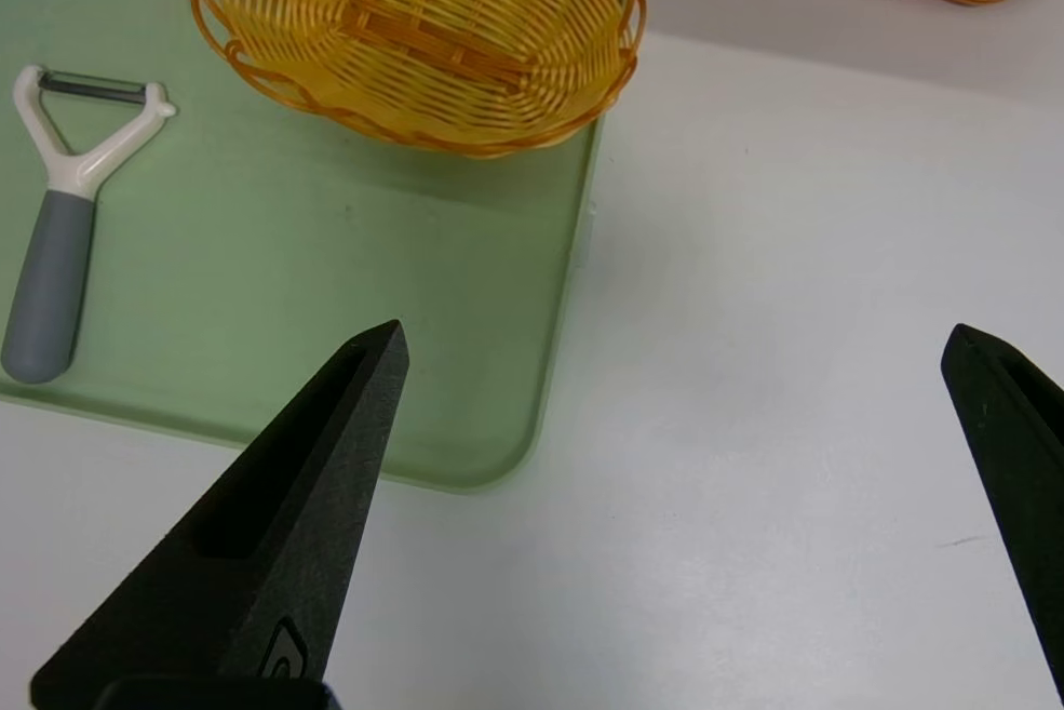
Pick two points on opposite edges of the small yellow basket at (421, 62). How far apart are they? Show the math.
Physical span ≈ 15.9 cm
Edges: (236, 71), (633, 71)
Apparent span = 633 - 236 = 397 px
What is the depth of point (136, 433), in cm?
32.3
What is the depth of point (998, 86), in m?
0.33
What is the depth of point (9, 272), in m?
0.33
